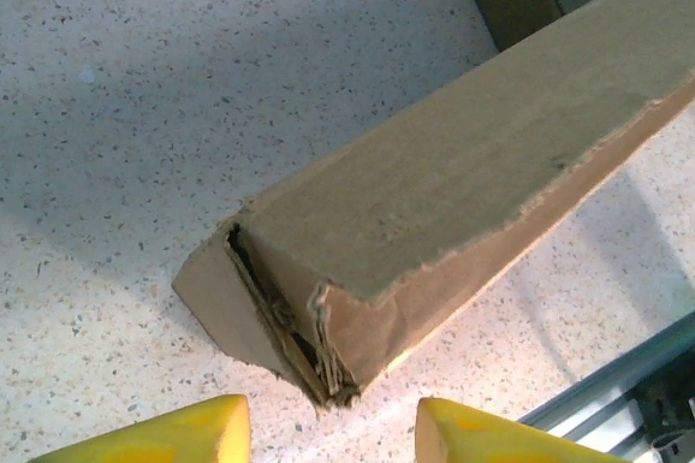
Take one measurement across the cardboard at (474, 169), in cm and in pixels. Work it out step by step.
True size ≈ 5.3 cm
Edge pixels: (418, 102), (535, 241)
Apparent size = √((535 - 418)² + (241 - 102)²) = 182 px
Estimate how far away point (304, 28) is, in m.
0.297
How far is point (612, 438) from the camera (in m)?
0.346
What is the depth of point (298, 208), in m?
0.099
